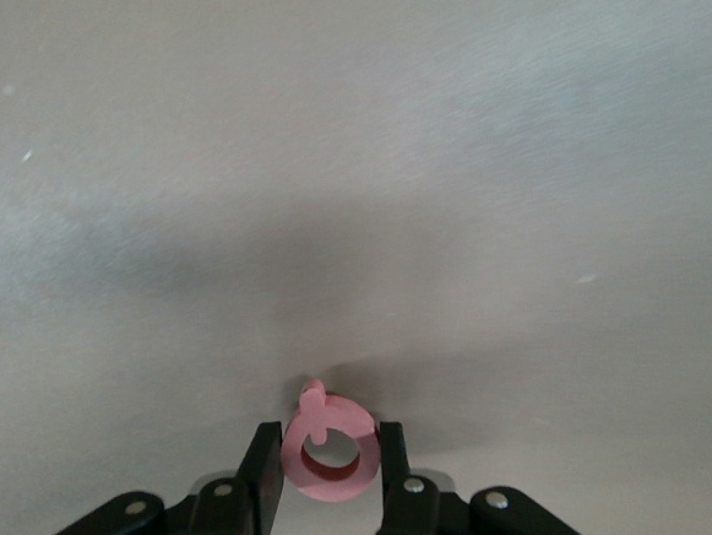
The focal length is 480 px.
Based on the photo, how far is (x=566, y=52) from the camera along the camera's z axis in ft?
0.481

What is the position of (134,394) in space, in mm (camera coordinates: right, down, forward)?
(-80, 46, 170)

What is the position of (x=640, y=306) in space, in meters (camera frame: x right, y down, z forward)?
(0.097, 0.013, 0.160)

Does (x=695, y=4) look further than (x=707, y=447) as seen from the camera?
No

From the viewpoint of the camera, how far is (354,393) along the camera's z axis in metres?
0.168

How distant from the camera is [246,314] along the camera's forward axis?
16.4 centimetres

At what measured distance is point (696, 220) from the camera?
0.506 ft

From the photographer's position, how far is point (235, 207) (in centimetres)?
15.8

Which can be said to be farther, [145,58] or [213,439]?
[213,439]

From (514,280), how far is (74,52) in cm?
16.0

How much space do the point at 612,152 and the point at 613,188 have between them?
0.011 metres

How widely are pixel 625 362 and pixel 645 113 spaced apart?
83mm

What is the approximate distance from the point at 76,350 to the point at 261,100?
10.9 cm

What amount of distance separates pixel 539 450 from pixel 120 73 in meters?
0.192

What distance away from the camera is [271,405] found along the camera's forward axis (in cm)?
16.9

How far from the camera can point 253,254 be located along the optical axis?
16.0 cm

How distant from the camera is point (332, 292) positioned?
0.530ft

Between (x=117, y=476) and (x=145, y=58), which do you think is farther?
(x=117, y=476)

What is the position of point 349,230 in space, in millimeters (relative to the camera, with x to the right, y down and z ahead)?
(-2, -12, 158)

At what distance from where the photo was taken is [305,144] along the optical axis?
154mm

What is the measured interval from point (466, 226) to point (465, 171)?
0.059 feet
